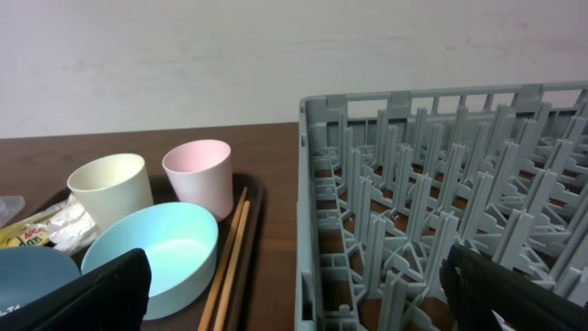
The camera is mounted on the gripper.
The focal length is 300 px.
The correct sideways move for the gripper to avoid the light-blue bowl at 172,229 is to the right.
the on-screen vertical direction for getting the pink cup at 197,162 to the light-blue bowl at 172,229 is down
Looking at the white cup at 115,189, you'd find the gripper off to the right in this shot.
